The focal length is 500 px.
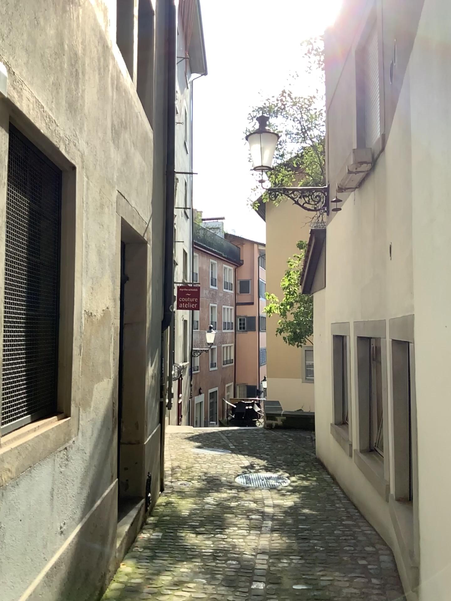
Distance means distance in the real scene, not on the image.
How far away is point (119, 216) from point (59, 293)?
4.53ft

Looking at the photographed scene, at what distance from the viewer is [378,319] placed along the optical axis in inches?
161

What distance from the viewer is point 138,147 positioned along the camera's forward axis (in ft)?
14.5

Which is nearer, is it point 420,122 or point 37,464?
point 37,464

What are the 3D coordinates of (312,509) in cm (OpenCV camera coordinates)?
(84, 205, 488)

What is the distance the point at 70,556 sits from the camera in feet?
8.37

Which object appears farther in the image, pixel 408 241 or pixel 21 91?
pixel 408 241

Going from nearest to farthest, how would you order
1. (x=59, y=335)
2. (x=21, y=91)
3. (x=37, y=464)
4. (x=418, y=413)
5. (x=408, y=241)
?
(x=21, y=91), (x=37, y=464), (x=418, y=413), (x=59, y=335), (x=408, y=241)

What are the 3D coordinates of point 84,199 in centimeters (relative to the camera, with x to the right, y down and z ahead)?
(-79, -56, 281)

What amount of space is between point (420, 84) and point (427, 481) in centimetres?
175

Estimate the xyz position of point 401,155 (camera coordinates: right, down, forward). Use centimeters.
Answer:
(110, -91, 316)

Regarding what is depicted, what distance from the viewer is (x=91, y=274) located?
2.91 metres

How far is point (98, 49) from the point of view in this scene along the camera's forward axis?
3.21 m

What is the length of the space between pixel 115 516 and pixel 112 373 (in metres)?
1.07

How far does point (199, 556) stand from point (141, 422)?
1351 millimetres

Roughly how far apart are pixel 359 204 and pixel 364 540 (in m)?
3.04

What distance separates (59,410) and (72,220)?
990 millimetres

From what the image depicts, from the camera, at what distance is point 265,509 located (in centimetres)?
487

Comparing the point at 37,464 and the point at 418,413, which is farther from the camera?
the point at 418,413

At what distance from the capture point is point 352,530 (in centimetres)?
430

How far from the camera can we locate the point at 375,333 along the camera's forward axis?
164 inches

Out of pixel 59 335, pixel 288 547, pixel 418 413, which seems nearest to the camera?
pixel 418 413

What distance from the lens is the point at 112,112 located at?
11.7ft
